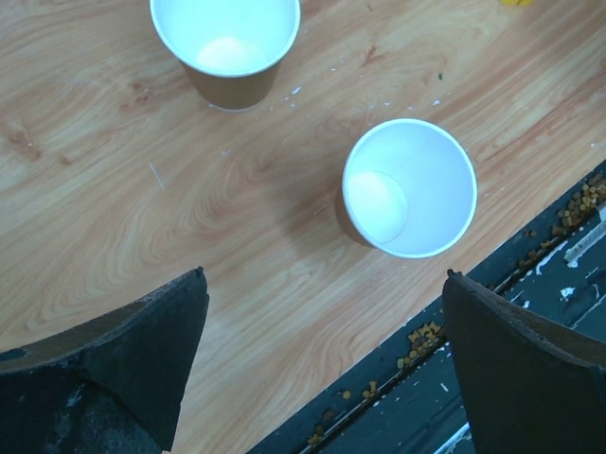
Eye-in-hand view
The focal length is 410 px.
**Pixel (60, 310) is it farther from camera than pixel (333, 69)? Return a boolean.**
false

**Tell me the distance from the viewpoint to pixel (346, 311). I need it in centimetres. Leave out the unit.**
32.9

**Is it more than 50 cm from the camera to pixel (551, 201)? Return a boolean.**
false

**How far back from the lens is pixel (202, 46)? I need it in centimetres. Leave out the unit.**
32.9

**What's the straight distance from pixel (108, 287) over to pixel (134, 138)? I need it in centimetres. Leave out the unit.**
11.4

**Distance from pixel (60, 310) to pixel (333, 69)? I need it in centimetres. Leave out the unit.**
28.4

